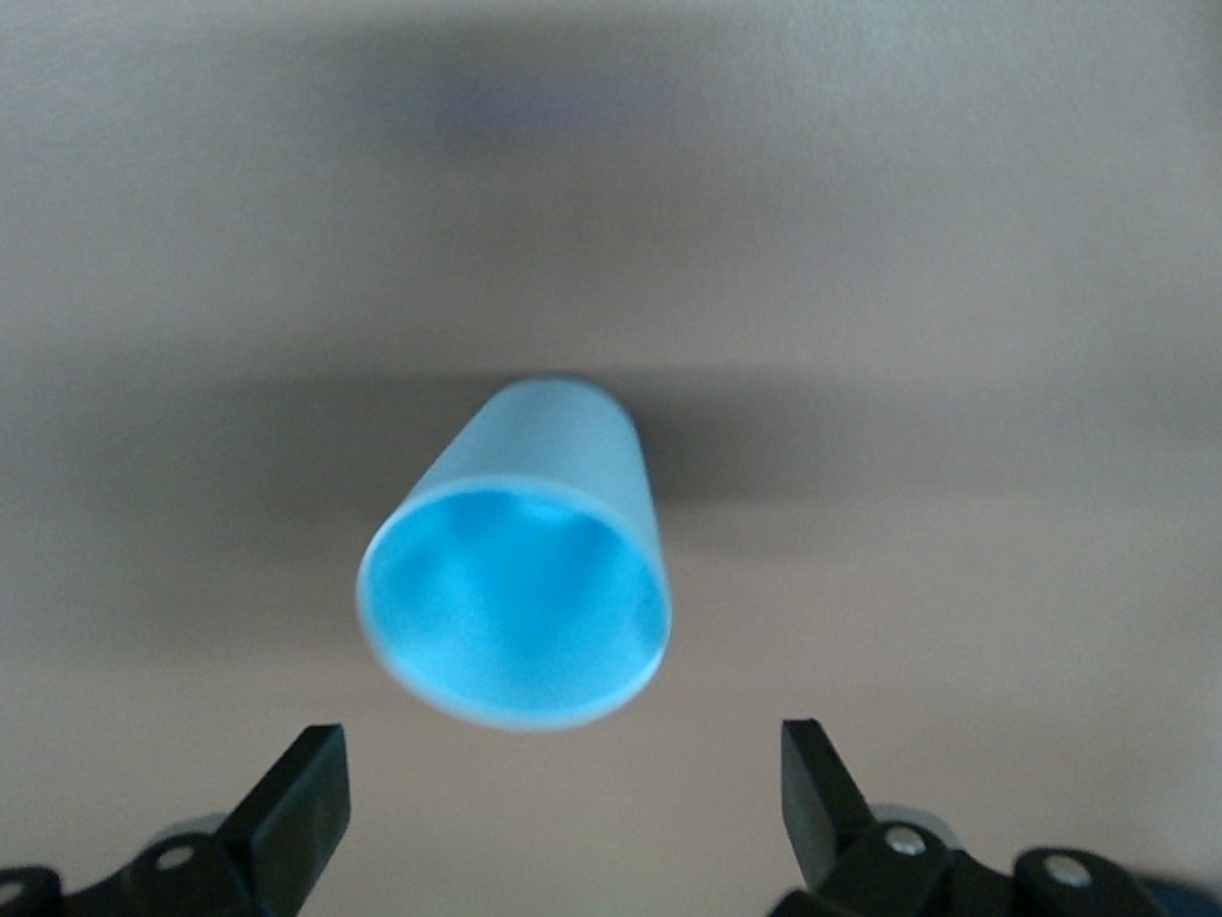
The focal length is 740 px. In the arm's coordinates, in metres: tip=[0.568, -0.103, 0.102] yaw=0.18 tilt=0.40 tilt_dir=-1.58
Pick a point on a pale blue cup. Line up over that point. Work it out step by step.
Pale blue cup: at (516, 597)
Spot straight below the gripper: (605, 482)
Offset right in the picture ≈ -0.024 m
Offset up in the picture ≈ -0.014 m
Picture right, in the arm's axes = (cos(yaw), sin(yaw)) = (cos(0.18), sin(0.18)) = (0.984, 0.179)
Picture up, in the arm's axes = (-sin(yaw), cos(yaw)) = (-0.179, 0.984)
Move = offset right · picture right + offset up · picture up = -0.024 · (0.984, 0.179) + (-0.014) · (-0.179, 0.984) = (-0.021, -0.018) m
Goal = tip + move = (0.568, -0.103) + (-0.021, -0.018) = (0.547, -0.121) m
Distance to move = √((-0.021)² + (-0.018)²) = 0.028 m
Lined up before moving (within 0.02 m)? 0.028 ≥ 0.02, so no
